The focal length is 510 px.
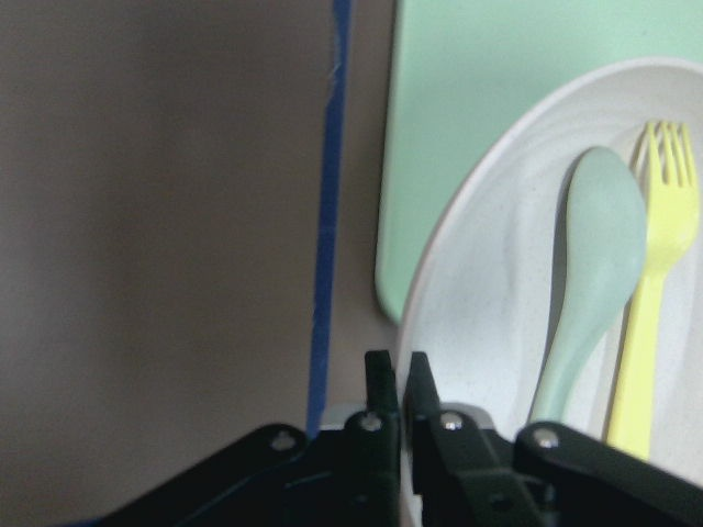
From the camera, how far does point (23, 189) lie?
0.181m

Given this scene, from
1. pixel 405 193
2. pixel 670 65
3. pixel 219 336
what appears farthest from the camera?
pixel 405 193

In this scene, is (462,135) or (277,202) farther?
(462,135)

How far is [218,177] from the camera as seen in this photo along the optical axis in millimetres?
209

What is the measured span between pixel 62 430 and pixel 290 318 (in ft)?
0.323

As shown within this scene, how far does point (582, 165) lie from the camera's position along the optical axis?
0.165 metres

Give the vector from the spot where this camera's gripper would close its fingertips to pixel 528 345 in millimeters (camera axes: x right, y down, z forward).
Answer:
(45, -11, 12)

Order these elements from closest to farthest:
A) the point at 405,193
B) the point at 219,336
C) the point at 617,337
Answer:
1. the point at 617,337
2. the point at 219,336
3. the point at 405,193

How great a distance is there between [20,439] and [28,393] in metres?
0.018

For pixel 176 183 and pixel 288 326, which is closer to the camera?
pixel 176 183

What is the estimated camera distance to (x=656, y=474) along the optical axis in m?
0.095

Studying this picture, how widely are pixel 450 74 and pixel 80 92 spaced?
161 mm

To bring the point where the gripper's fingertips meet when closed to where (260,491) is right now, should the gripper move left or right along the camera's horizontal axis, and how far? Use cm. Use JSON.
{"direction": "left", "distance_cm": 3.0}

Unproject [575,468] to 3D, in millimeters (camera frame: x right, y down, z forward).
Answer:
(40, 39, 96)

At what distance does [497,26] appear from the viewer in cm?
25.5

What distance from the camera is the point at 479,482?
0.085 meters

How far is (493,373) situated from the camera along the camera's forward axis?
0.545 ft

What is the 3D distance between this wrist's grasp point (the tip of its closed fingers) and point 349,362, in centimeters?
9.1

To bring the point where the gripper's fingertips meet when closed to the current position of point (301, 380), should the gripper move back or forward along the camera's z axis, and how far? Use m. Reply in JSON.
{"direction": "forward", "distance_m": 0.079}

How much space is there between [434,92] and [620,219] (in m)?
0.117

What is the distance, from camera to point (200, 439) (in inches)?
8.71

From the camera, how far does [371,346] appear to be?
25.2 cm

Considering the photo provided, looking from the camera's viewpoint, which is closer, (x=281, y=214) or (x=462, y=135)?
(x=281, y=214)

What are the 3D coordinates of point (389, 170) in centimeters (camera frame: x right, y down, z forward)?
(1.3, -4.3, 24.0)

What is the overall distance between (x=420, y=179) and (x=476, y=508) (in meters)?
0.188

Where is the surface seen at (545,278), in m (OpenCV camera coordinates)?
(0.061, 0.006, 0.171)

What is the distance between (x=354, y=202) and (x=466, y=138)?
6.8cm
